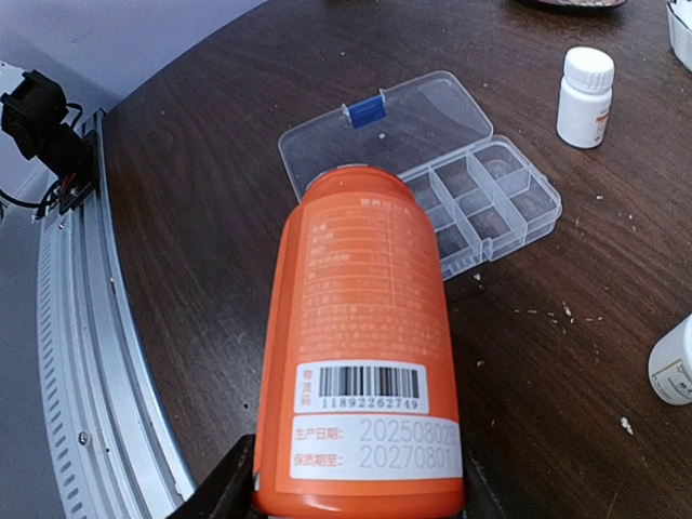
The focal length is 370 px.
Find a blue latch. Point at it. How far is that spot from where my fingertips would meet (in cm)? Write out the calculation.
Where the fingertips would meet: at (357, 453), depth ≈ 9.2 cm
Blue latch: at (369, 110), depth ≈ 23.8 cm
Ahead = object depth - fingertip depth = 23.8 - 9.2 = 14.6 cm
Right of the fingertips ≈ 1.1 cm
Down from the fingertips ≈ -15.5 cm
Total distance = sqrt(ahead^2 + right^2 + down^2) = sqrt(14.6^2 + 1.1^2 + (-15.5)^2) = 21.3 cm
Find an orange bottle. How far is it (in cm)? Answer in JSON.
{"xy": [359, 440], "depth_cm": 6.4}
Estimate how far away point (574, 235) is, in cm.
17.1
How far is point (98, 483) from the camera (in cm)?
16.7
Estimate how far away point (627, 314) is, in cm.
14.1
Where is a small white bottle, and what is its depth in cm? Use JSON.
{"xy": [589, 67], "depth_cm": 15.3}
